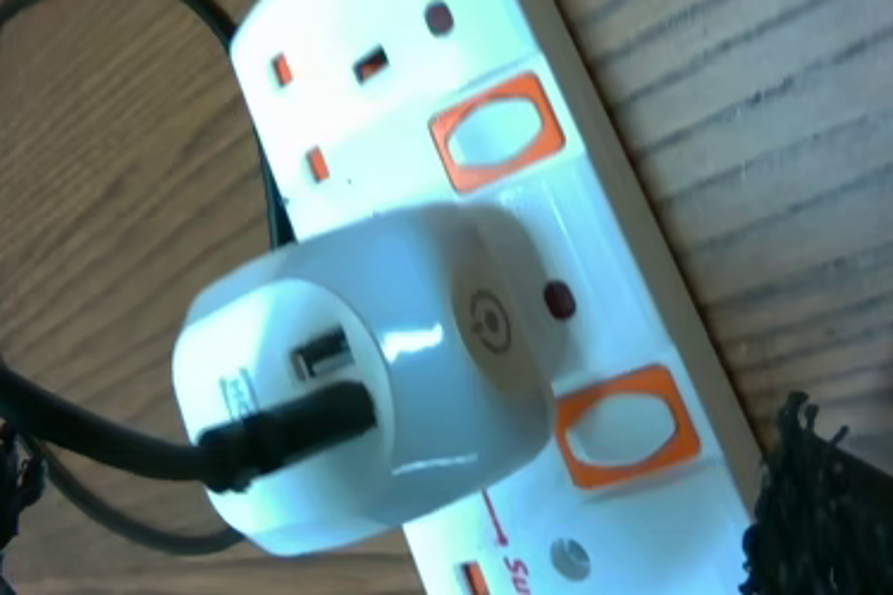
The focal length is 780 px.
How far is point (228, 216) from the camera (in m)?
0.220
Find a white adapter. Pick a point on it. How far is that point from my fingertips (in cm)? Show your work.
Where the fingertips would meet: at (392, 469), depth ~ 9.5 cm
White adapter: at (378, 307), depth ~ 11.4 cm
Forward = object depth - fingertip depth = 11.4 - 9.5 = 1.9 cm
Right of the fingertips ~ -0.2 cm
Down from the fingertips ~ -1.7 cm
Distance = sqrt(forward**2 + right**2 + down**2) = sqrt(1.9**2 + (-0.2)**2 + (-1.7)**2) = 2.6 cm
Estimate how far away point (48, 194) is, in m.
0.278
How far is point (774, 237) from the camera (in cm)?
13.4
